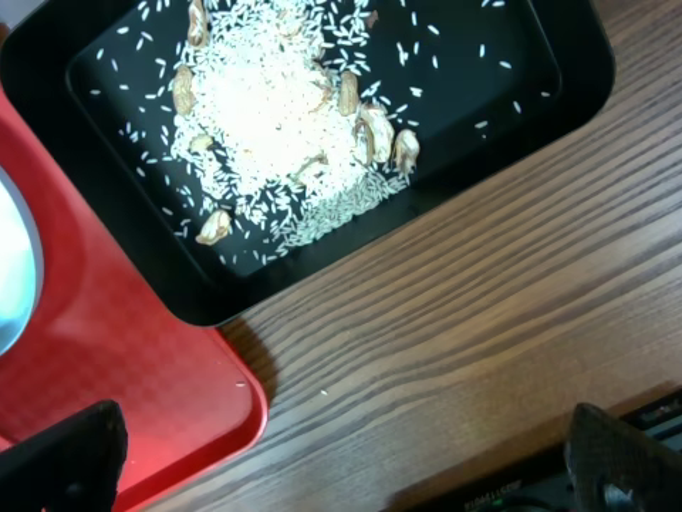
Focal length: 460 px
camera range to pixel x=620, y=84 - 0.250 m
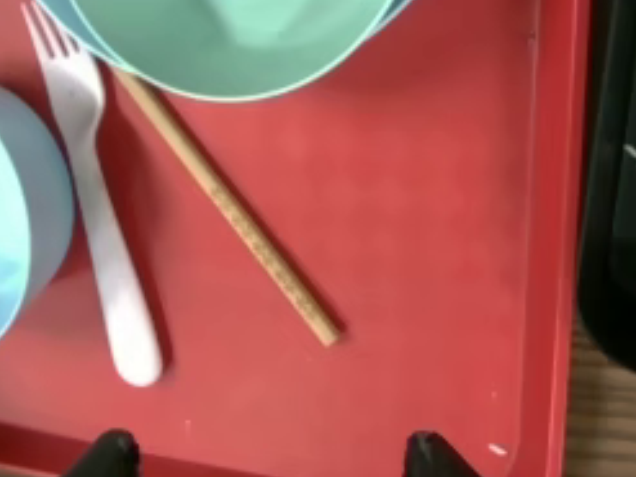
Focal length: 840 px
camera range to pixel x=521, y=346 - 0.297 m
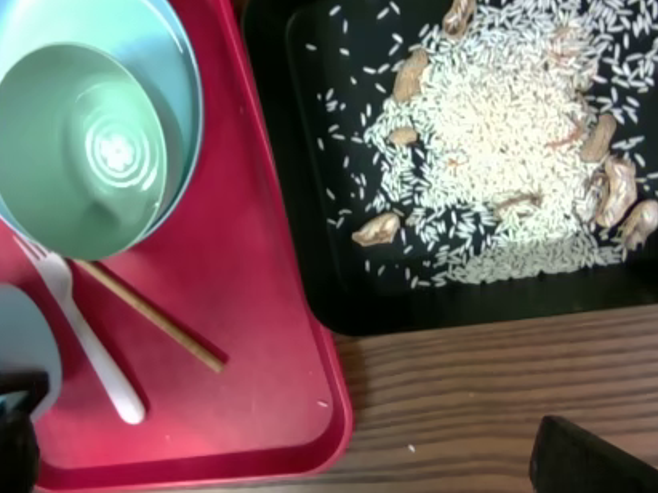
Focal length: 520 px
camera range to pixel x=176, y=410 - 0.361 m
